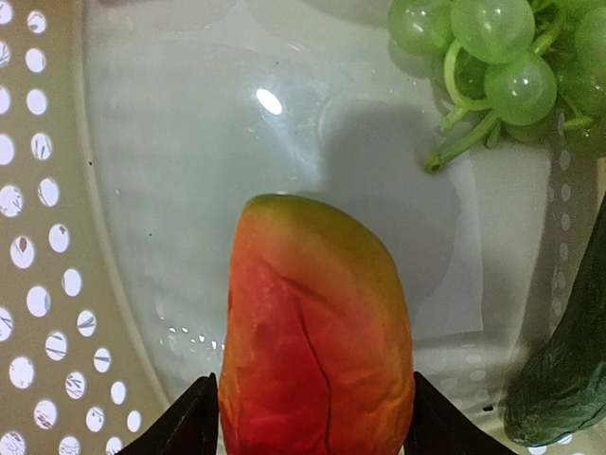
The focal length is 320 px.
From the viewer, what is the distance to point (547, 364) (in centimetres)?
7.5

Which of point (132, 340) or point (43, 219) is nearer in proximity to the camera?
point (43, 219)

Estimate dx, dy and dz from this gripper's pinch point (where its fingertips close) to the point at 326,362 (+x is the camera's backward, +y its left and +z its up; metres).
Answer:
(0.023, -0.004, 0.021)

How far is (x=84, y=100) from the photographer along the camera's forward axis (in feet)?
0.30

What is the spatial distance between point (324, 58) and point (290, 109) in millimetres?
19

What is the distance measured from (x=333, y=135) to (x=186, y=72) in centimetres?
5.0

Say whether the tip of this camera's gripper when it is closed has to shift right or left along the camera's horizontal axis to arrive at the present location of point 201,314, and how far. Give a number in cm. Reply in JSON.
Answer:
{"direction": "left", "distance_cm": 3.8}

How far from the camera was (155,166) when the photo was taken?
0.10 m

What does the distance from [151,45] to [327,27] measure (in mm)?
57

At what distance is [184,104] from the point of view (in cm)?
9.1

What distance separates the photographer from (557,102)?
0.07m

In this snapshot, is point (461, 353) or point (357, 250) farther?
point (461, 353)

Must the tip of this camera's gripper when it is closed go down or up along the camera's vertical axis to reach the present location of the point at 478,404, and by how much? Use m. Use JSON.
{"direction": "down", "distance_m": 0.024}

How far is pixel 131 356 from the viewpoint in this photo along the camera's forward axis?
0.348ft

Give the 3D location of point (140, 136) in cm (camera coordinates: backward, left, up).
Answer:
(-9.4, 5.4, 2.9)

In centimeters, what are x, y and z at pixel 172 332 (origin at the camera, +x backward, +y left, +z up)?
(-11.0, 4.9, -4.0)

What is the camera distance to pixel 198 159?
9.5cm

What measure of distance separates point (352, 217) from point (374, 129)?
2.7 cm

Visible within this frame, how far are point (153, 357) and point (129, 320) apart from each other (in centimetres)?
1.9

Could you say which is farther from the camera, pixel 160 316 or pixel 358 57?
pixel 160 316

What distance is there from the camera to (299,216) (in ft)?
0.27

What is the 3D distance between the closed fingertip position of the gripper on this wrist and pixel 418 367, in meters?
0.04

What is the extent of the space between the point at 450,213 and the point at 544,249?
42 millimetres

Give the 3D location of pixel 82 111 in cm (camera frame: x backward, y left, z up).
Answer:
(-9.2, 7.9, 4.1)

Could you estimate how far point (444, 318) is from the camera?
0.334ft
